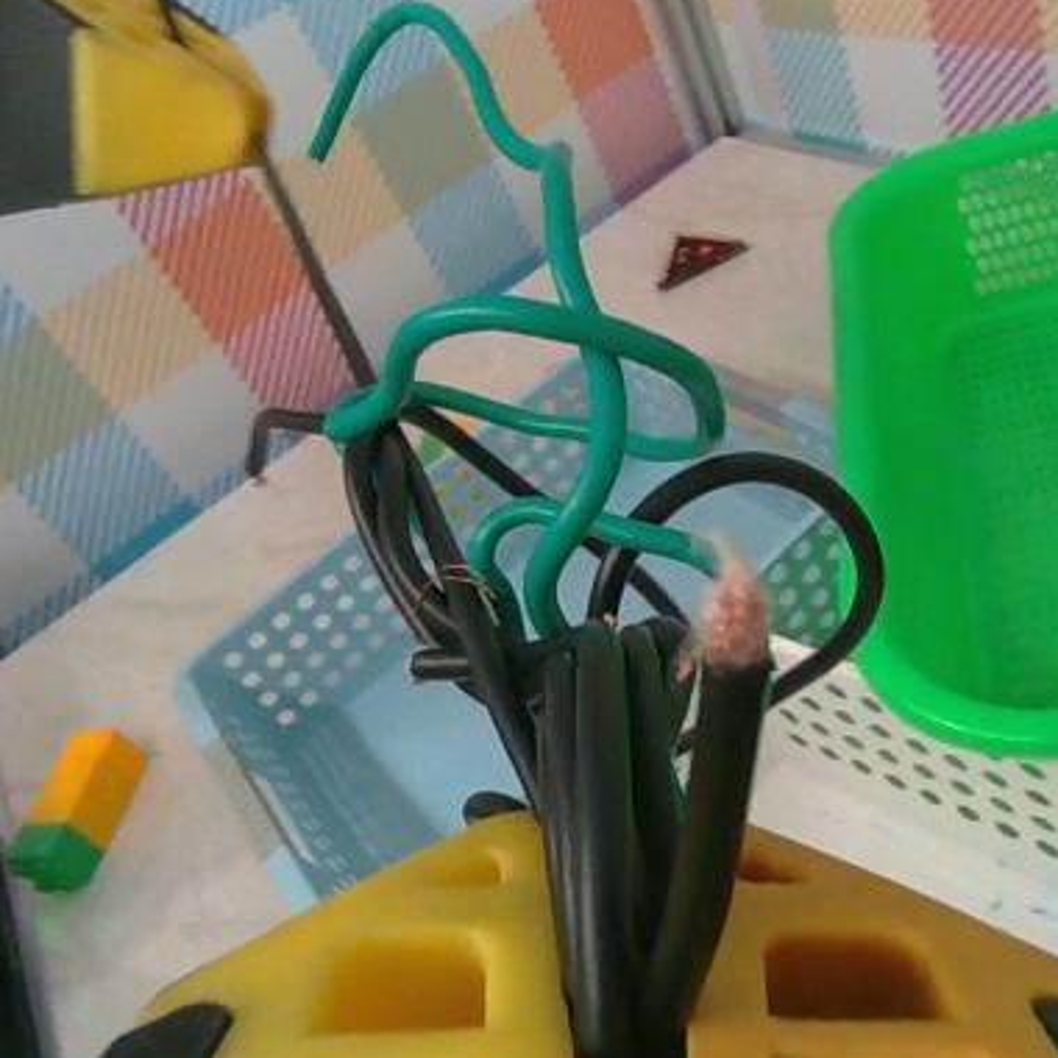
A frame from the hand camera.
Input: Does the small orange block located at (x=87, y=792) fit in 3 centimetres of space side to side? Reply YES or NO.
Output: NO
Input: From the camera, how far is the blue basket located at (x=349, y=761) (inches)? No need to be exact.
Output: 22 inches
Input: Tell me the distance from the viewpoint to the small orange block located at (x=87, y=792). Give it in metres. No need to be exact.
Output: 0.57 metres
